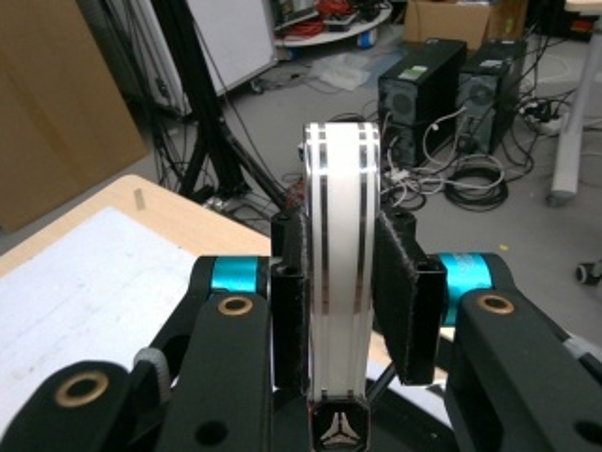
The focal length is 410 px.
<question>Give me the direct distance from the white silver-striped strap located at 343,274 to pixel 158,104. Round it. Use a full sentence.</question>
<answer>From the white silver-striped strap located at 343,274 to pixel 158,104 it is 231 cm.</answer>
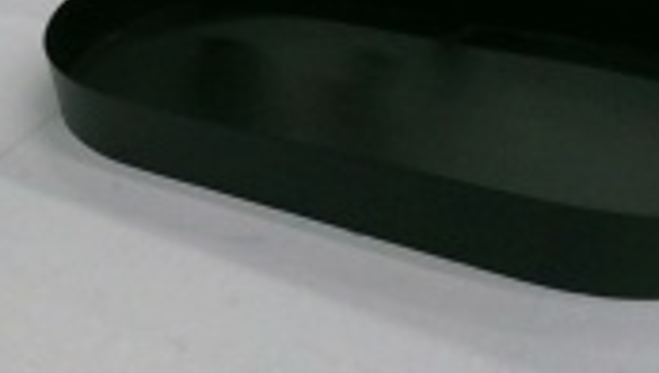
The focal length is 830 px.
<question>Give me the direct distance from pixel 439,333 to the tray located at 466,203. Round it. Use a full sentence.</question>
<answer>From pixel 439,333 to the tray located at 466,203 it is 4 cm.</answer>
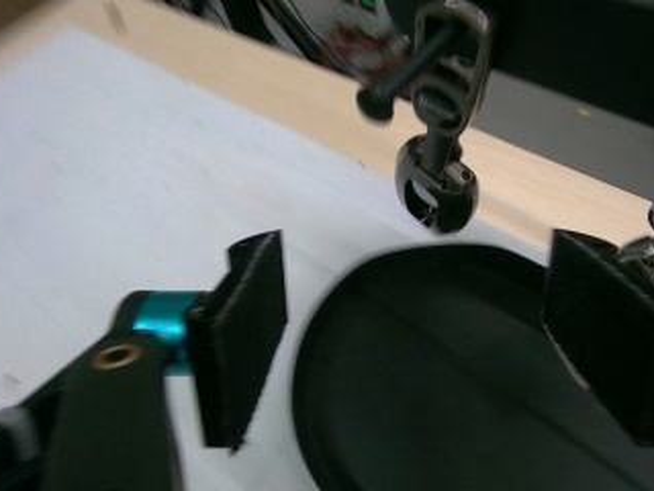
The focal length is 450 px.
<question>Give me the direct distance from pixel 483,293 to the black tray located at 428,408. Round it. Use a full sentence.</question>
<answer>From pixel 483,293 to the black tray located at 428,408 it is 7 cm.</answer>
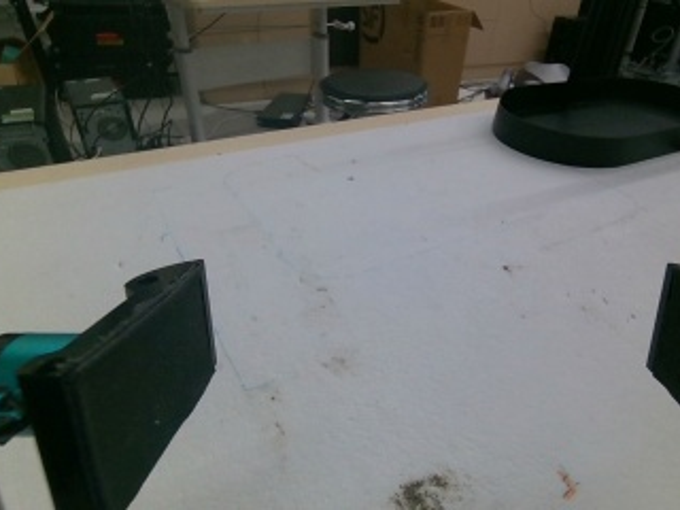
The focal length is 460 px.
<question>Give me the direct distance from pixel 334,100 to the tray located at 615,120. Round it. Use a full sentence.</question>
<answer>From pixel 334,100 to the tray located at 615,120 it is 86 cm.</answer>
